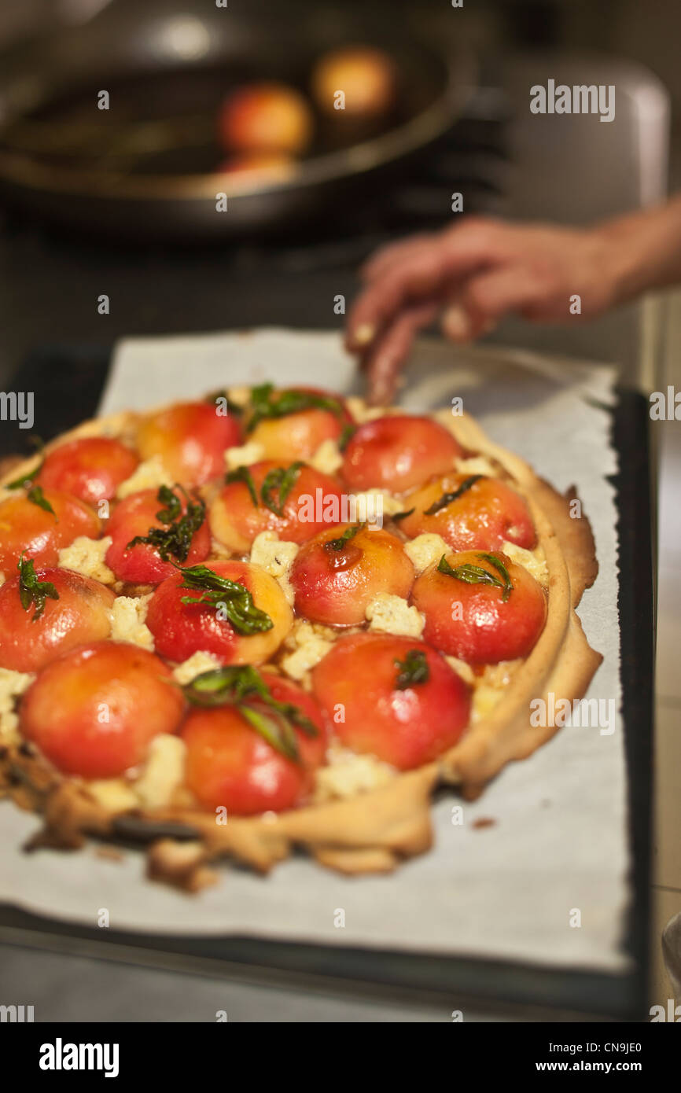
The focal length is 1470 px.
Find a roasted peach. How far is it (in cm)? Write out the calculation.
Pixel: (101, 708)
Endpoints: (24, 734), (173, 683)
Span in the image = sqrt((173 - 24)^2 + (734 - 683)^2) = 157 px
True span: about 6.3 cm
Distance = focal length * true span / span in the image = 1470 * 6.3 / 157 = 59.0 cm
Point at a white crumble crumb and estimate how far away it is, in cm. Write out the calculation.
Pixel: (350, 775)
Endpoints: (315, 782), (394, 767)
Span in the image = sqrt((394 - 315)^2 + (782 - 767)^2) = 80 px
True span: about 3.2 cm
Distance = focal length * true span / span in the image = 1470 * 3.2 / 80 = 58.8 cm
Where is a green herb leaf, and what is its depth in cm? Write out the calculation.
Pixel: (252, 705)
Endpoints: (200, 675), (316, 736)
Span in the image = sqrt((316 - 200)^2 + (736 - 675)^2) = 131 px
True span: about 5.3 cm
Distance = focal length * true span / span in the image = 1470 * 5.3 / 131 = 59.5 cm
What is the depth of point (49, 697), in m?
0.598
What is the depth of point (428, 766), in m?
0.590
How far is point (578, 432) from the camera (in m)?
0.791
